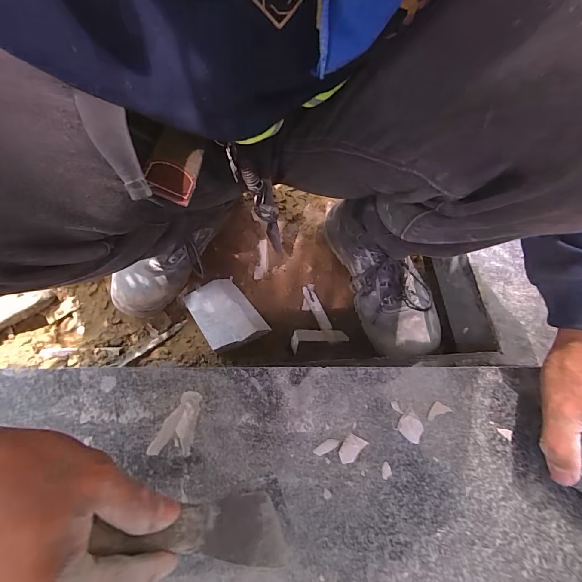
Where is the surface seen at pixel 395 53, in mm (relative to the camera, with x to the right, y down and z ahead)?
(53, -121, 169)

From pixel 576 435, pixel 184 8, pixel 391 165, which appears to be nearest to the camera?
pixel 184 8

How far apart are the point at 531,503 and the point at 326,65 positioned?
1.126ft

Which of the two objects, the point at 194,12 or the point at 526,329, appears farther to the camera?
the point at 526,329

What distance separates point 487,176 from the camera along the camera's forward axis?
14.8cm

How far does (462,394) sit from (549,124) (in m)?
0.242

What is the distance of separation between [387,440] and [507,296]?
23.1 centimetres

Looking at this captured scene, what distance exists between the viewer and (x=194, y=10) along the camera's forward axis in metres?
0.156

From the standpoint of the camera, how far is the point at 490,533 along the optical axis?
0.250 m

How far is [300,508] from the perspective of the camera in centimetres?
25.6

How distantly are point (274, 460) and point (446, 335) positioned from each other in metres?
0.322

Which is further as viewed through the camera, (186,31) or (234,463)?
(234,463)

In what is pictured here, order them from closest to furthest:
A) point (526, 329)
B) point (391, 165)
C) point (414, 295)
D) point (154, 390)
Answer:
point (391, 165) < point (154, 390) < point (526, 329) < point (414, 295)

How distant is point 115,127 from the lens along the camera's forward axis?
0.615 feet

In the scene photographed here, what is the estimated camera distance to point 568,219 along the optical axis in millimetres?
152

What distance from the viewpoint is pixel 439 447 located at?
27.5 cm

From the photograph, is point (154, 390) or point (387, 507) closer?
point (387, 507)

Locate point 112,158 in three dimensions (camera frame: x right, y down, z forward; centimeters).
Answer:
(-10.6, -7.9, 19.6)

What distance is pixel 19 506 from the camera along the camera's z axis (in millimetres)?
139

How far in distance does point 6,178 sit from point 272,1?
152 millimetres

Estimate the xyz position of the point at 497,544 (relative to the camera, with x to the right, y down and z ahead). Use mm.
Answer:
(156, 193, 247)

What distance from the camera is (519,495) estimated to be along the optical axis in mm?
260

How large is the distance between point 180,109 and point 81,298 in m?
0.493
